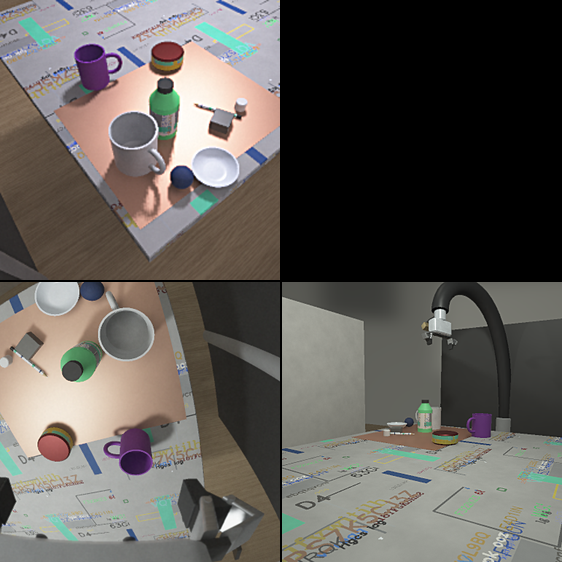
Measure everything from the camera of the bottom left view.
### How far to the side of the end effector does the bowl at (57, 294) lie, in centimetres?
9.1 cm left, roughly.

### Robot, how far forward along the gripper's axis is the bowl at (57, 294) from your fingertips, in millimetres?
Close to 323 mm.

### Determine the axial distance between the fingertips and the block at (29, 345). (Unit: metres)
Around 0.321 m to go.

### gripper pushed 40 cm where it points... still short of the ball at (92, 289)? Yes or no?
no

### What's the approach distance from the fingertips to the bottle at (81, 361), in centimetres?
Close to 22.8 cm.

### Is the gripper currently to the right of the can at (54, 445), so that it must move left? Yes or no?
yes

